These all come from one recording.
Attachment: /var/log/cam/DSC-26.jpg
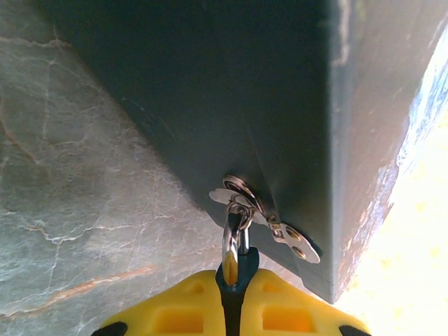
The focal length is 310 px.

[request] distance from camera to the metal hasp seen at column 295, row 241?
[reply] The metal hasp seen at column 295, row 241 appears at a camera distance of 3.6 in.
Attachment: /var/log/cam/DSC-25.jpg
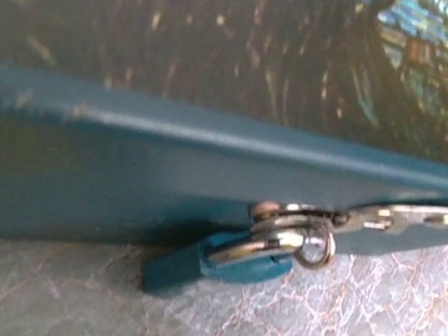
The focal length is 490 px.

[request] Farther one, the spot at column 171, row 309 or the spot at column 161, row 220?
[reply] Out of the spot at column 171, row 309 and the spot at column 161, row 220, the one further from the camera is the spot at column 171, row 309.
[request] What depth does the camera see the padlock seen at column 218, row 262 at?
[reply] The range from the camera to the padlock seen at column 218, row 262 is 3.7 in.
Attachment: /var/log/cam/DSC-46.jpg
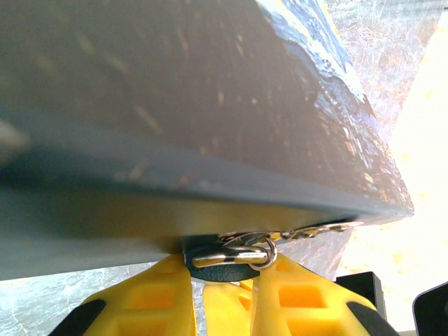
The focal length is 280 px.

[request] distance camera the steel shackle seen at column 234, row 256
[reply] The depth at the steel shackle seen at column 234, row 256 is 2.9 in.
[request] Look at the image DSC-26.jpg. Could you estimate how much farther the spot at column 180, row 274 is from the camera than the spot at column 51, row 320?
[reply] The depth offset of the spot at column 180, row 274 relative to the spot at column 51, row 320 is 2.4 in.
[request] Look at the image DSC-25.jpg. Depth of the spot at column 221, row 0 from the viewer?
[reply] The distance between the camera and the spot at column 221, row 0 comes out to 1.8 in.
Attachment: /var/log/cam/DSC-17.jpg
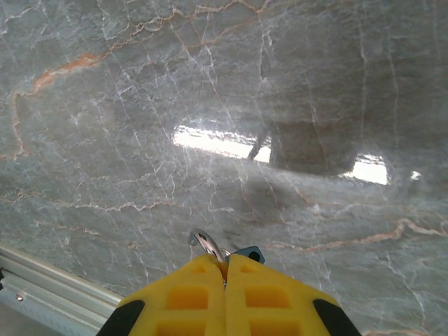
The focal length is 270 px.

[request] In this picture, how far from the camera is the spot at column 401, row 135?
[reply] The distance between the lens and the spot at column 401, row 135 is 3.7 in.
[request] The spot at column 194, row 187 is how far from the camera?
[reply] Measured from the camera, the spot at column 194, row 187 is 5.6 in away.
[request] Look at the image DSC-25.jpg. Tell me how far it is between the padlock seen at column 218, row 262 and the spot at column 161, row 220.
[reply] The distance from the padlock seen at column 218, row 262 to the spot at column 161, row 220 is 0.7 in.
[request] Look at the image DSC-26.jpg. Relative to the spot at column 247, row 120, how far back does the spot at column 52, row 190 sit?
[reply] How much farther the spot at column 52, row 190 is than the spot at column 247, row 120 from the camera: 1.6 in.
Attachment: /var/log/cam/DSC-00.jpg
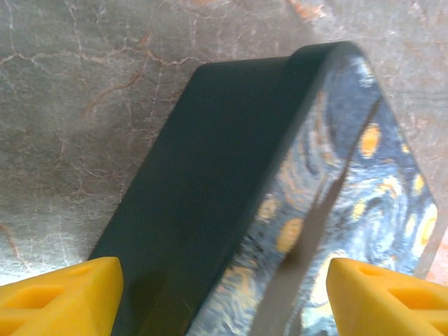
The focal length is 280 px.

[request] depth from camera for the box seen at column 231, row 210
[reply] From the viewpoint of this photo, the box seen at column 231, row 210 is 3.0 in away.
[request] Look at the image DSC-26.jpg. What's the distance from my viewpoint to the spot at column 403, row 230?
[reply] The distance between the lens and the spot at column 403, row 230 is 25.6 in.
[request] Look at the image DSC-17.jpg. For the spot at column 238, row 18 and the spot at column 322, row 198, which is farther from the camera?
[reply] Out of the spot at column 238, row 18 and the spot at column 322, row 198, the one further from the camera is the spot at column 322, row 198.
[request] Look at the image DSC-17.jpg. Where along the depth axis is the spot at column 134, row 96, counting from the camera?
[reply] The range from the camera to the spot at column 134, row 96 is 5.1 in.
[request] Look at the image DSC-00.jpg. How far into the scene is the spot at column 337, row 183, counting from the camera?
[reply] The camera sees the spot at column 337, row 183 at a depth of 3.6 in.
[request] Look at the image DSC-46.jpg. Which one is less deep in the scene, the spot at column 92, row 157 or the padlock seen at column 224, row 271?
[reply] Of the spot at column 92, row 157 and the padlock seen at column 224, row 271, the one in front from the camera's view is the spot at column 92, row 157.
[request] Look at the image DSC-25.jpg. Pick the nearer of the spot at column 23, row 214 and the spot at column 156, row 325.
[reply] Comparing the spot at column 23, row 214 and the spot at column 156, row 325, the smaller distance from the camera belongs to the spot at column 23, row 214.
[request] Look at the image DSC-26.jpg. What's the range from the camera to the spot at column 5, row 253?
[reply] The spot at column 5, row 253 lies at roughly 3.9 in from the camera.
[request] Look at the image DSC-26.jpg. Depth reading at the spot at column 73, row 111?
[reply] In camera coordinates, the spot at column 73, row 111 has a depth of 3.8 in.
